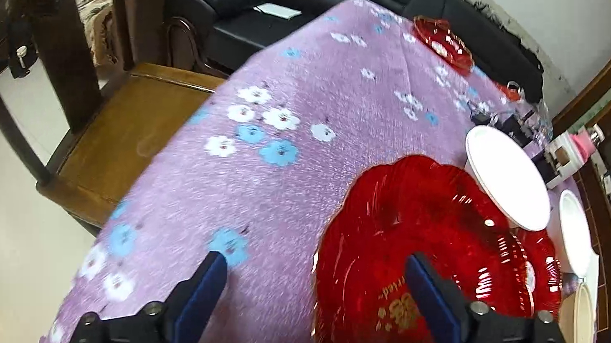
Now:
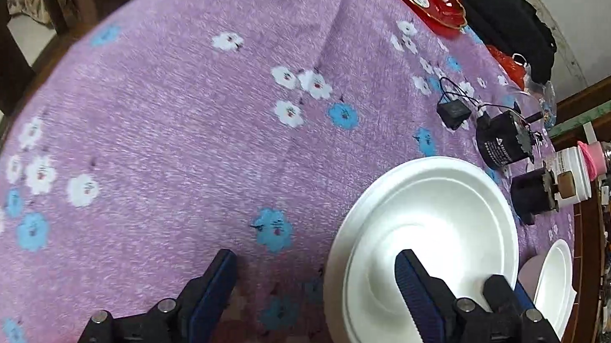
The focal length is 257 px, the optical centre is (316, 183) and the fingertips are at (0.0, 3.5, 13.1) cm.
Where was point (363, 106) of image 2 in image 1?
[437, 114]
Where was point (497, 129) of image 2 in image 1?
[508, 129]
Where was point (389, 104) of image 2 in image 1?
[448, 115]
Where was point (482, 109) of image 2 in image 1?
[496, 118]
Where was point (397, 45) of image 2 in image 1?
[440, 82]
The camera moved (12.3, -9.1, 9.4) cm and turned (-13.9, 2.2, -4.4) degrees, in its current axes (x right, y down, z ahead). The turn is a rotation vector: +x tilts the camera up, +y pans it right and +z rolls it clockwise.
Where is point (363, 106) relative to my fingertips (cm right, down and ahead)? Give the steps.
Match in image 1: (437, 114)
Lens distortion: too large to triangulate
Depth ≈ 18.8 cm
Right of the camera ≈ 3.6 cm
Down from the camera ≈ -5.9 cm
From the fingertips = (right, down, depth) - fingertips = (3.6, -5.9, 18.8) - (0.0, 3.5, 13.1) = (3.6, -9.4, 5.7) cm
Would the fingertips close on that exact spot? no
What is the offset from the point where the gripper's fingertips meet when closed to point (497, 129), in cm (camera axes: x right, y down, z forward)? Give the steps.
Match in image 1: (508, 129)
Lens distortion: too large to triangulate
Depth ≈ 22.6 cm
Right of the camera ≈ 19.9 cm
Down from the camera ≈ -5.9 cm
From the fingertips = (right, down, depth) - fingertips = (19.9, -5.9, 22.6) - (0.0, 3.5, 13.1) = (19.9, -9.4, 9.5) cm
Would the fingertips close on that exact spot? no
